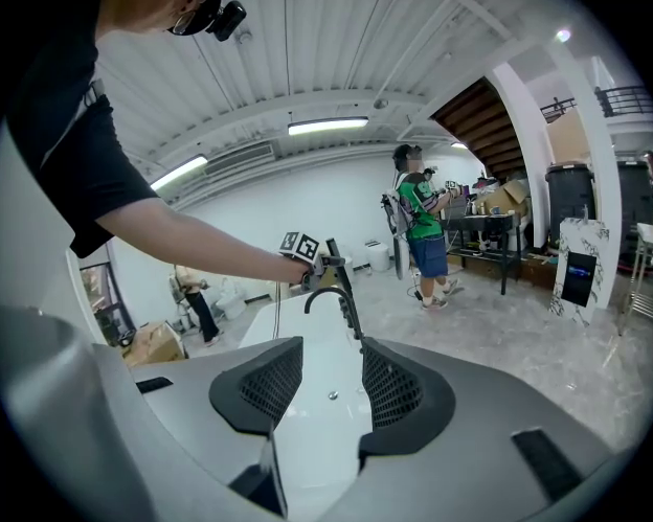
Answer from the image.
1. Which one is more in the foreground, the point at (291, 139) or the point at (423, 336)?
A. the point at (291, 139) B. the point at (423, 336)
B
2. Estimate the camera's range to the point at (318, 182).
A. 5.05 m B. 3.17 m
B
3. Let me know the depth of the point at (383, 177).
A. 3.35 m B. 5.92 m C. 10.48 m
A
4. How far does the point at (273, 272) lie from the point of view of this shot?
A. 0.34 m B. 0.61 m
A
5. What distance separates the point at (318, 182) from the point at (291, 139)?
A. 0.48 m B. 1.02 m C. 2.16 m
B
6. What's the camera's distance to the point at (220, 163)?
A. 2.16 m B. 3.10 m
A
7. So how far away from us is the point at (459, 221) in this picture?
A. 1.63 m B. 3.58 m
A
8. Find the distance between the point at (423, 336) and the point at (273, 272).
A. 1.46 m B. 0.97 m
A
